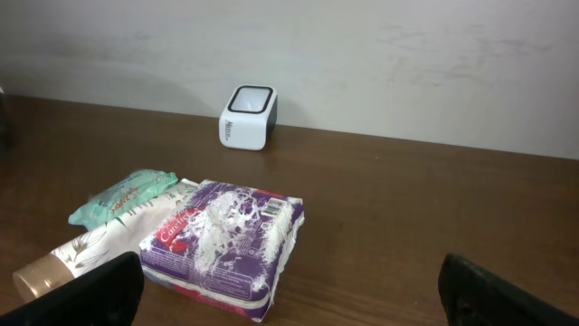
Do you need to move left to be aligned with the green packet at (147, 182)? Write 1 for yes and 0 for no. Answer: 1
What's the distance from my viewpoint to the green packet, in centimetres? Round it. Answer: 37
